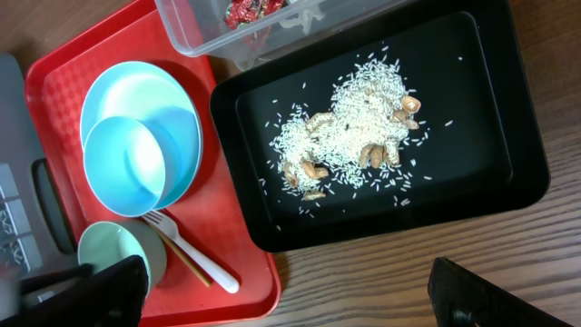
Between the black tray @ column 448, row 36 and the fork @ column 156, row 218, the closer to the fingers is the black tray.
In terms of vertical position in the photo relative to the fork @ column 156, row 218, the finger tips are further down.
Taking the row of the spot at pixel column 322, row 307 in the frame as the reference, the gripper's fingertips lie above it.
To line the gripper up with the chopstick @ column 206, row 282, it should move 106 mm left and 227 mm down.
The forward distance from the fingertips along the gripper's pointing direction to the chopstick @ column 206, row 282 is 209 mm.
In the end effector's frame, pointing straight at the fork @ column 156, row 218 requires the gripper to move down.
